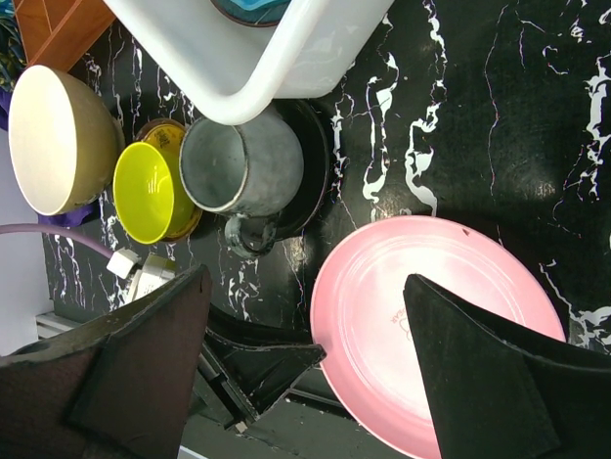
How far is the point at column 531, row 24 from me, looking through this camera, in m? Somewhere near 0.257 metres.
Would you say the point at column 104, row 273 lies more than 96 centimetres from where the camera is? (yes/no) No.
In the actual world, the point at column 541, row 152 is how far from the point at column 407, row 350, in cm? 18.7 centimetres
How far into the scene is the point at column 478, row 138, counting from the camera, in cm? That's 28.2 centimetres.
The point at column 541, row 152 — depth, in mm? That's 261 millimetres.
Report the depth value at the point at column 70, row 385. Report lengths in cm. I'd say 6.4 centimetres.
